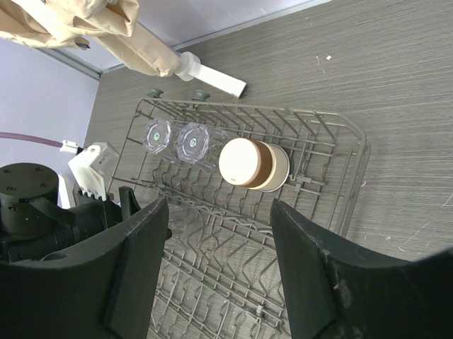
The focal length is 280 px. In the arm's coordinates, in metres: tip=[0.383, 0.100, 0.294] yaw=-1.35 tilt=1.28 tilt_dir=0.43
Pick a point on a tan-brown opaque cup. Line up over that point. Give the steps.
Tan-brown opaque cup: pixel (250, 164)
Spot straight below the gripper: (338, 243)
Gap right in the picture ≈ -0.075 m
Gap up in the picture ≈ 0.098 m
Picture right, in the arm's axes = (cos(yaw), sin(yaw)) = (cos(-1.35), sin(-1.35)) = (0.219, -0.976)
Picture up, in the arm's axes = (-sin(yaw), cos(yaw)) = (0.976, 0.219)
Move = gap right × picture right + gap up × picture up = -0.075 × (0.219, -0.976) + 0.098 × (0.976, 0.219) = (0.079, 0.095) m
Goal = tip + move = (0.383, 0.100) + (0.079, 0.095) = (0.462, 0.195) m
Distance to move = √(0.079² + 0.095²) = 0.124 m
Lined up before moving (within 0.02 m)? 0.124 ≥ 0.02, so no
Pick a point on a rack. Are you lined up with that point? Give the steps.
Rack: pixel (219, 291)
Spot straight below the gripper: (338, 243)
Gap right in the picture ≈ -0.197 m
Gap up in the picture ≈ -0.066 m
Picture right, in the arm's axes = (cos(yaw), sin(yaw)) = (cos(-1.35), sin(-1.35)) = (0.219, -0.976)
Picture up, in the arm's axes = (-sin(yaw), cos(yaw)) = (0.976, 0.219)
Move = gap right × picture right + gap up × picture up = -0.197 × (0.219, -0.976) + (-0.066) × (0.976, 0.219) = (-0.108, 0.178) m
Goal = tip + move = (0.383, 0.100) + (-0.108, 0.178) = (0.275, 0.278) m
Distance to move = √((-0.108)² + 0.178²) = 0.208 m
Lined up (within 0.02 m)? 0.208 ≥ 0.02, so no
